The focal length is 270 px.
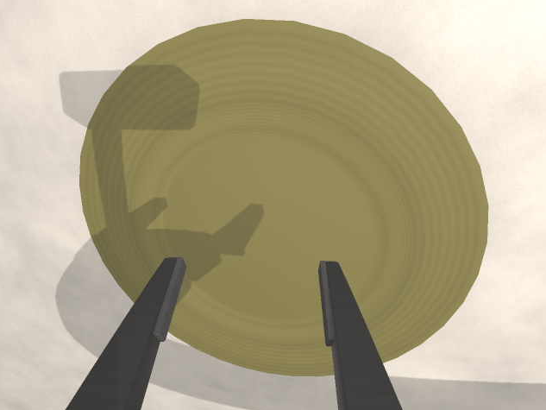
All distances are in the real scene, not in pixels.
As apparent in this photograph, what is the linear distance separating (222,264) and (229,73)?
127 mm

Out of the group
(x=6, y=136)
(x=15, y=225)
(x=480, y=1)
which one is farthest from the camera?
(x=15, y=225)

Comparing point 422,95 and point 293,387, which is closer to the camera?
point 422,95

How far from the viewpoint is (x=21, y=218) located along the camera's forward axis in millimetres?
224

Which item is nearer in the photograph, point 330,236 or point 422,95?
point 422,95

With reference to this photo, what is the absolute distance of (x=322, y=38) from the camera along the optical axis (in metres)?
0.115

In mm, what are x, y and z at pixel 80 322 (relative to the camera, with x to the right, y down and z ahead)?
(-196, 120, 278)

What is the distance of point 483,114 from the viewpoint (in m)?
0.129

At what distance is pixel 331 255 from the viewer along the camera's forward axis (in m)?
0.177

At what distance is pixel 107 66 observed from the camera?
0.153 meters

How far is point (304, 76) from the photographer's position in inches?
4.94

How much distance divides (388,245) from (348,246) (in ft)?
0.076

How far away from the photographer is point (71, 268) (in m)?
0.241

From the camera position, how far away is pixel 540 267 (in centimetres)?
15.8

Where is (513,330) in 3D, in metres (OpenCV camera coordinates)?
(0.161, 0.084, 0.181)

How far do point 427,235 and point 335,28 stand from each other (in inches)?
4.57

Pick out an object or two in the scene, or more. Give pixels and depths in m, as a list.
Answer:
- plate (284, 191): 0.163 m

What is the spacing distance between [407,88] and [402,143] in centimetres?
2.5
